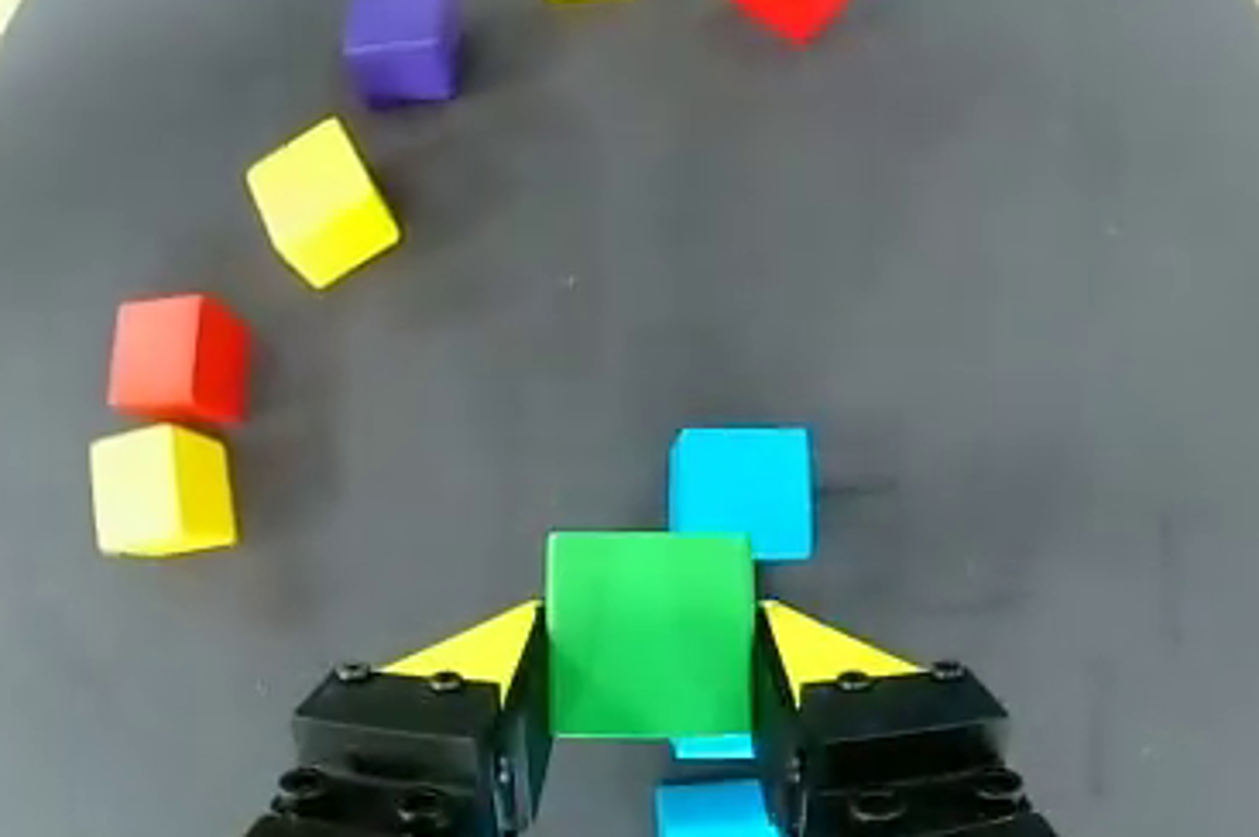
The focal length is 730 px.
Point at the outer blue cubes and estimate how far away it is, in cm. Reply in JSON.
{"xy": [742, 488], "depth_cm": 16.0}
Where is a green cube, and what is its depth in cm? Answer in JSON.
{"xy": [650, 632], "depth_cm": 11.2}
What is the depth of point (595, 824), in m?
0.16
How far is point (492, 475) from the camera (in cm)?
18.6
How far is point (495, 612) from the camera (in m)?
0.18
